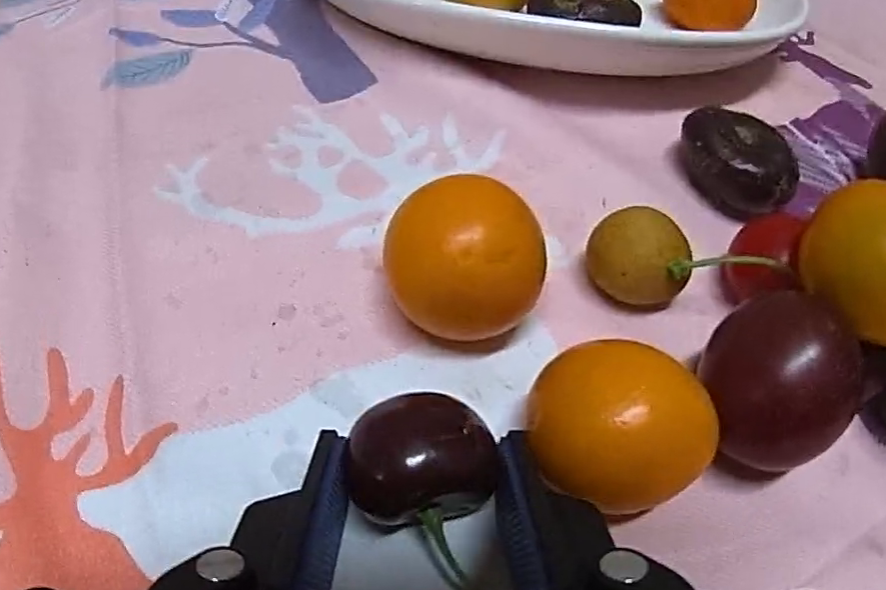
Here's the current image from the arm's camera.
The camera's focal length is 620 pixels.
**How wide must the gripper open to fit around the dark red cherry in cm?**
2.8

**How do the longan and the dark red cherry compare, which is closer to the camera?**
dark red cherry

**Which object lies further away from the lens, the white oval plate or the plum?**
white oval plate

